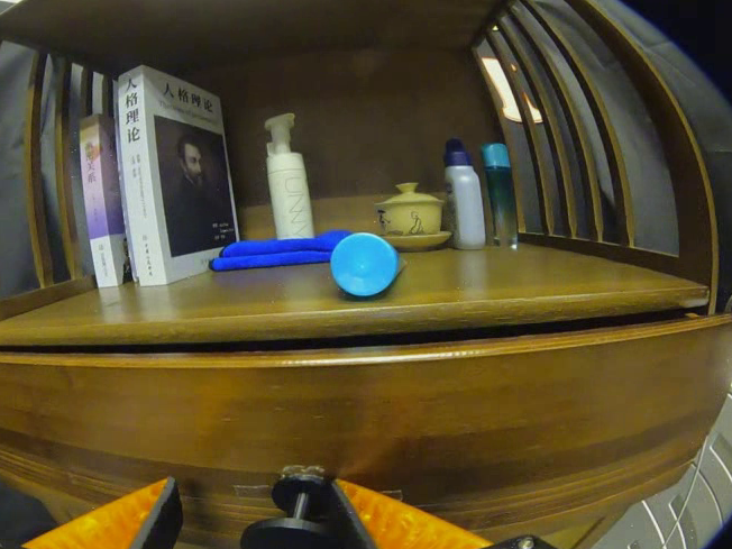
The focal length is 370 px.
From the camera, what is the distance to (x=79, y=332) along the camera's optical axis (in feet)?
0.520

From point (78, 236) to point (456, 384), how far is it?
15.40 inches

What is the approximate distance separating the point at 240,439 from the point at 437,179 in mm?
481

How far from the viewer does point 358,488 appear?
11.7 centimetres

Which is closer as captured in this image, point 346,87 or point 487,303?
point 487,303

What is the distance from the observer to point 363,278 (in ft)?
0.581

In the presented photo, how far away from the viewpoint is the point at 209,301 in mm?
208

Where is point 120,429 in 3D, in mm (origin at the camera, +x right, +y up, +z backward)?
(-105, -78, -122)

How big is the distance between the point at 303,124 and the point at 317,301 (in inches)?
16.18

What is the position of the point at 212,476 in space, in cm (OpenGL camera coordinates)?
(-6.1, -10.0, -12.5)

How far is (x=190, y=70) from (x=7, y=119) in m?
0.541

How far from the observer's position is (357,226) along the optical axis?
20.58 inches

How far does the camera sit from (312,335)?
0.164m

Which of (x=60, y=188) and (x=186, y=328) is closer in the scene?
(x=186, y=328)

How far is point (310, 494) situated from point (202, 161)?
1.306 feet

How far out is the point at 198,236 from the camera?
14.10 inches

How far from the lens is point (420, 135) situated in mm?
505

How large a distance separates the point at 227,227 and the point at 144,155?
0.159 metres

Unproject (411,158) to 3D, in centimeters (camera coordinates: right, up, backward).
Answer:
(7.4, 19.1, -51.0)

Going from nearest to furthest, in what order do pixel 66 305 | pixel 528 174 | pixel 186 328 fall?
1. pixel 186 328
2. pixel 66 305
3. pixel 528 174

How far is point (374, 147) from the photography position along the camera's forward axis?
0.506 metres

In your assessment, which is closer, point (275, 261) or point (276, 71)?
point (275, 261)

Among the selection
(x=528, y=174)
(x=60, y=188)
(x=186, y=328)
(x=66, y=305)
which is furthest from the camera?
(x=528, y=174)
